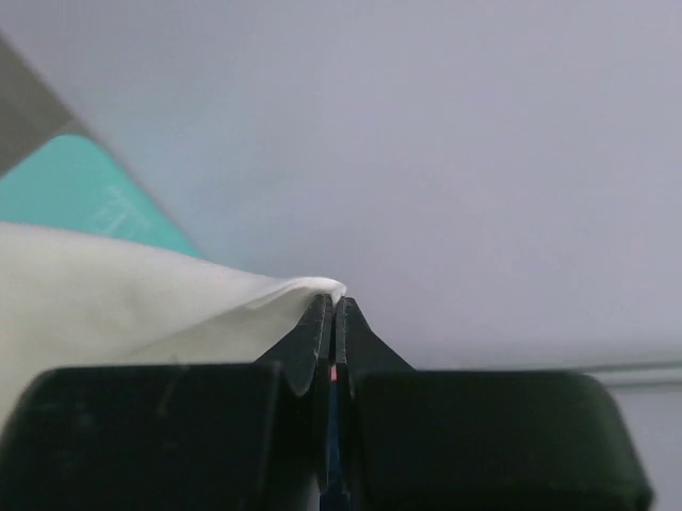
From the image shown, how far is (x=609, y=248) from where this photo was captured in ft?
1.143

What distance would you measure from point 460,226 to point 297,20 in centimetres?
21.0

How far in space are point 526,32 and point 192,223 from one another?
14.07 inches

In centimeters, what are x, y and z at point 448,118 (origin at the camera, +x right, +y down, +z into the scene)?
(7.7, -10.0, 30.5)

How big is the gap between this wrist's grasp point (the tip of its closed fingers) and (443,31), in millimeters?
210

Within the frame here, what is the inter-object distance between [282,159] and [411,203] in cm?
12.0

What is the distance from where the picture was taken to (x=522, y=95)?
0.920ft

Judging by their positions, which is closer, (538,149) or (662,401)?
(538,149)

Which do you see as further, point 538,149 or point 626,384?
point 626,384

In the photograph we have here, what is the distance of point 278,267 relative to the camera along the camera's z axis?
0.474 meters

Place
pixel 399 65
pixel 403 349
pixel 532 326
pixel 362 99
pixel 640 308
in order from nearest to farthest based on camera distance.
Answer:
pixel 399 65
pixel 362 99
pixel 640 308
pixel 532 326
pixel 403 349

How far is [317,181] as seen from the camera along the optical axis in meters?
0.375

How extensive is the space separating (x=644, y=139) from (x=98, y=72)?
1.398 feet

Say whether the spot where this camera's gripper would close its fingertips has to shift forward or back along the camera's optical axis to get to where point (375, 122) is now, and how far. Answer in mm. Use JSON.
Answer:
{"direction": "forward", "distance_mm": 172}

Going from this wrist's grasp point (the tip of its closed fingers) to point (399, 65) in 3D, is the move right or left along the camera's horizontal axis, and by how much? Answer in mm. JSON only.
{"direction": "right", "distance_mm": 42}

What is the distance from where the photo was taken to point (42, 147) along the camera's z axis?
0.341m

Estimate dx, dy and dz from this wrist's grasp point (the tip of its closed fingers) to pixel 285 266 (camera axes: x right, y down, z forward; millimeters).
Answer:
(-62, -5, 321)

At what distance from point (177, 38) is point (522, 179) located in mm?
286

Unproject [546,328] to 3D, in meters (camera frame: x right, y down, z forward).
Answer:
(0.214, 0.077, 0.436)

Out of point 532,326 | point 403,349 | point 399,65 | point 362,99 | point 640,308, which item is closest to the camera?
point 399,65

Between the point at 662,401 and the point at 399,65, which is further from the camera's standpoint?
the point at 662,401

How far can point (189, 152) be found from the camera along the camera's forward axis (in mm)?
388

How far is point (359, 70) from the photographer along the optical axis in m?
0.297

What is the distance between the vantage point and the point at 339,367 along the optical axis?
3.24 inches

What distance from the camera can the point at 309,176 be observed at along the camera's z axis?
37.4 centimetres

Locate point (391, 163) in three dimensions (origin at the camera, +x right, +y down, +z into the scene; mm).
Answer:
(40, -75, 343)

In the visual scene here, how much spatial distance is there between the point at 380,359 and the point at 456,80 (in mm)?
253
